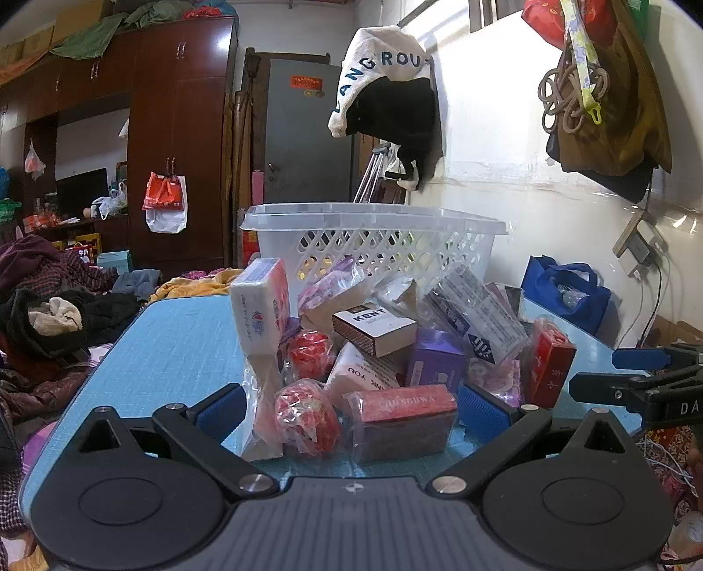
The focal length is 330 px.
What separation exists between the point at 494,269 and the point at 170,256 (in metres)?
2.214

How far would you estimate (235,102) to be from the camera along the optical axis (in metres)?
2.225

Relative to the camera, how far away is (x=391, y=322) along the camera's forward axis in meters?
0.221

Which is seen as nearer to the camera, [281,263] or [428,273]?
[281,263]

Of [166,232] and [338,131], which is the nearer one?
[338,131]

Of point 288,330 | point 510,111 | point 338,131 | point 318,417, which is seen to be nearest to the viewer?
point 318,417

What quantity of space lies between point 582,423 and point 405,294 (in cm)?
16.7

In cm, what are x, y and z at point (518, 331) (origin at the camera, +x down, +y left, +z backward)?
(1.3, -11.4, -20.4)

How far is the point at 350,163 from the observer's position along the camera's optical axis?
2675mm

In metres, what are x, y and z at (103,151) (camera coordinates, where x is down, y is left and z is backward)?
(-1.431, 2.214, -2.030)

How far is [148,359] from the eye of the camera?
27.7cm

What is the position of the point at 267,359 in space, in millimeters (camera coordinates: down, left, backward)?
(33, 58, -222)

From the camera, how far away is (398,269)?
12.45 inches

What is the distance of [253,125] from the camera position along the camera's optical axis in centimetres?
240.1

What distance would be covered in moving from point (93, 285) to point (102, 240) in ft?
4.112

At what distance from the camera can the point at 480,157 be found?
106.7cm

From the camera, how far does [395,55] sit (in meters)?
1.177

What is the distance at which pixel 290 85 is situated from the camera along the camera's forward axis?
2.237 meters

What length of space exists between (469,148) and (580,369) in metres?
1.125

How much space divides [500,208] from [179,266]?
221.3cm

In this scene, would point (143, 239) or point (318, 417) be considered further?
point (143, 239)

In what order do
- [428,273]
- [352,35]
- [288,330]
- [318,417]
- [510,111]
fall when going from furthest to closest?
[352,35] > [510,111] > [428,273] > [288,330] > [318,417]

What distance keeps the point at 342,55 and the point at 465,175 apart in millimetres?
2241
